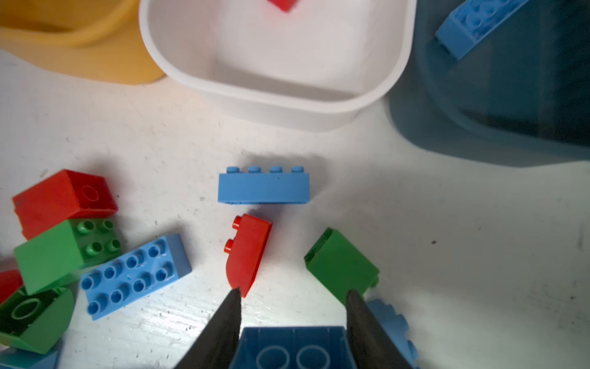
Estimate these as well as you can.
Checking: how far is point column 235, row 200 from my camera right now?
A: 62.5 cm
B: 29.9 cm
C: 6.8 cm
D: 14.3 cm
D: 14.3 cm
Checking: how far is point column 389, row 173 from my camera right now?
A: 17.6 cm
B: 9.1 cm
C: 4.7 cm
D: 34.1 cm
A: 17.6 cm
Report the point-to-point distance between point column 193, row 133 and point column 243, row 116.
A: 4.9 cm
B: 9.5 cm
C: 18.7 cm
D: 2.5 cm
A: 4.9 cm
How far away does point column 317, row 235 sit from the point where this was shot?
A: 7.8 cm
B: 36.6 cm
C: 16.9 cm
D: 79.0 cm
C: 16.9 cm
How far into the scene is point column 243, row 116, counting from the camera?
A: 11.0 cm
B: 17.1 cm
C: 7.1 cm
B: 17.1 cm
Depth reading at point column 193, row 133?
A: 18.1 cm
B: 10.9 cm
A: 18.1 cm
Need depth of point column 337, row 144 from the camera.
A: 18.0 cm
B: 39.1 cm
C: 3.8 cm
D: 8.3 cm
A: 18.0 cm
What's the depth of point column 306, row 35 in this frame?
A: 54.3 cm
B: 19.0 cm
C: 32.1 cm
B: 19.0 cm
